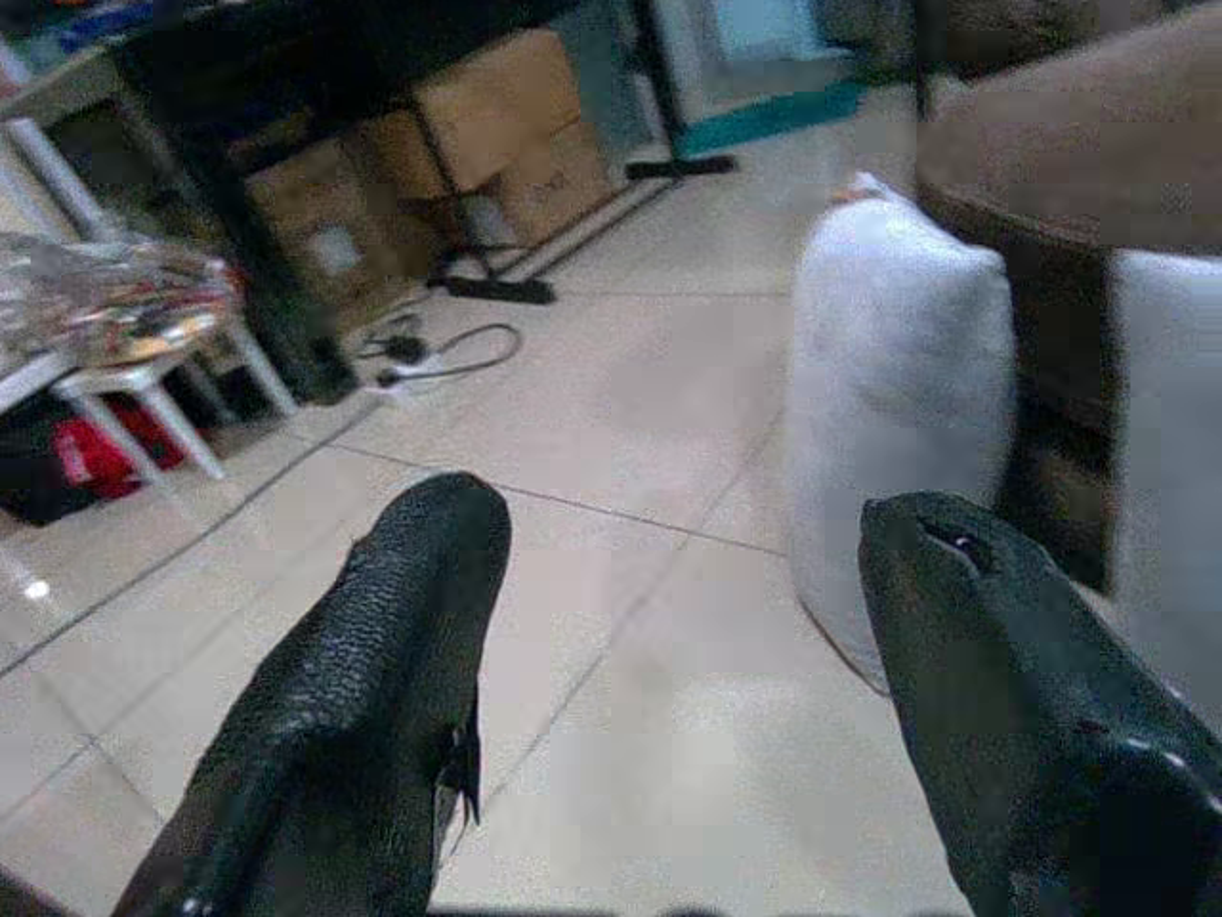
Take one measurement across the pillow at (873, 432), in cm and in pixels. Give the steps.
True span ≈ 18.0 cm
Edge pixels: (789, 428), (1010, 441)
Span in pixels = √((1010 - 789)² + (441 - 428)²) = 221 px
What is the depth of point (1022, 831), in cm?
6.5
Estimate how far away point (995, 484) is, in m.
0.607
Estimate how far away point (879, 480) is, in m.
0.613
